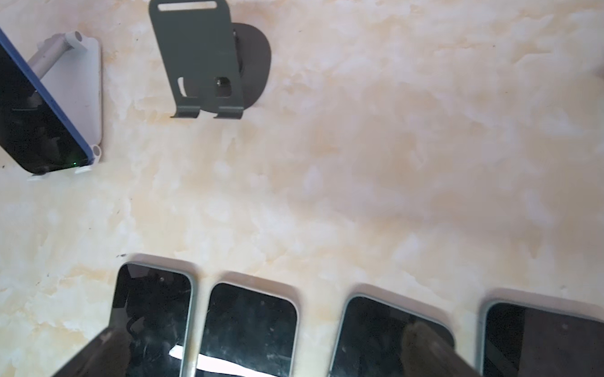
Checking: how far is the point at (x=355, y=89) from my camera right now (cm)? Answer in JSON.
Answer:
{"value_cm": 25.1}
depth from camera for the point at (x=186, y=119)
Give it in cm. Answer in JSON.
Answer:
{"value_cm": 26.2}
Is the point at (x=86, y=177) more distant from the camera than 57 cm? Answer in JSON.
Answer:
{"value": false}
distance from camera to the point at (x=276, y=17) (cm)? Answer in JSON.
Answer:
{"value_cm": 26.6}
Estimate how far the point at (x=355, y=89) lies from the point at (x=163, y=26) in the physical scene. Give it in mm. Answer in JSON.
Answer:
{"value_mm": 152}
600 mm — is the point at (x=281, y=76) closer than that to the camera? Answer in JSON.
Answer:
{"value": true}
